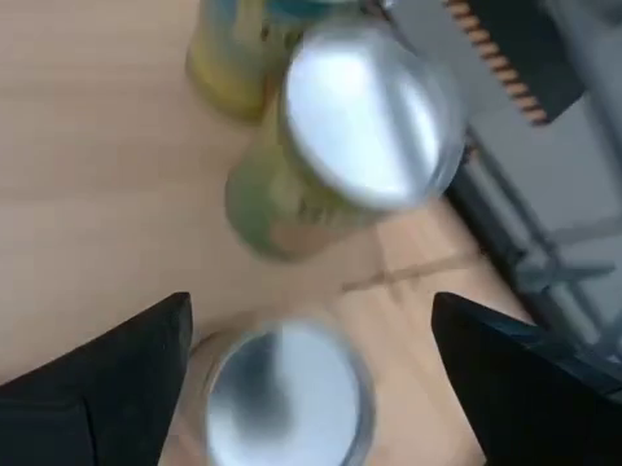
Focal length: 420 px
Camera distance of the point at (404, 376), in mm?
285 mm.
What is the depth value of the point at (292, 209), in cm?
16.8 cm.
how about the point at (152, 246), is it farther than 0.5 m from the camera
No.
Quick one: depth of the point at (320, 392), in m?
0.164 m.
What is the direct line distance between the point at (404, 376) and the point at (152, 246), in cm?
18.6 cm.
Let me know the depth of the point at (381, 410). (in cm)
27.1 cm.
